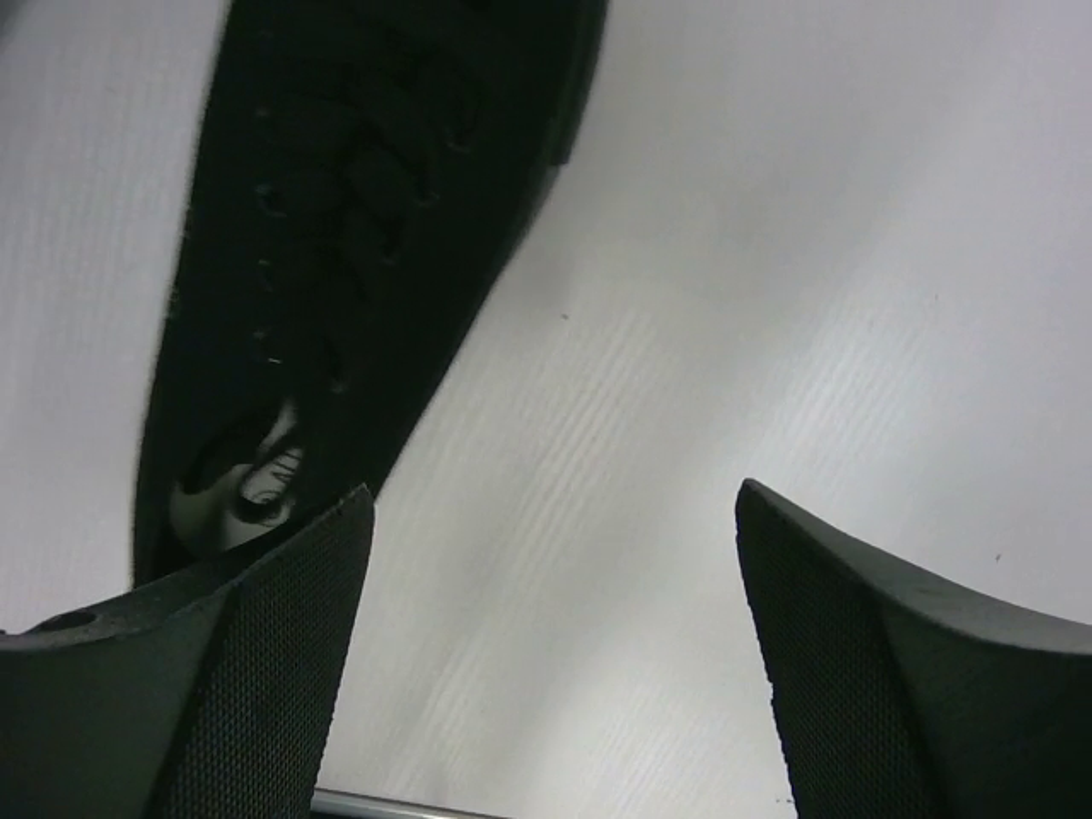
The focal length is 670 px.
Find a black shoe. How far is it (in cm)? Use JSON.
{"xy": [309, 331], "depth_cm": 20.1}
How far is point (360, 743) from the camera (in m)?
0.281
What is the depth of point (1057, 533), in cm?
29.7
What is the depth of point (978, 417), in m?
0.265
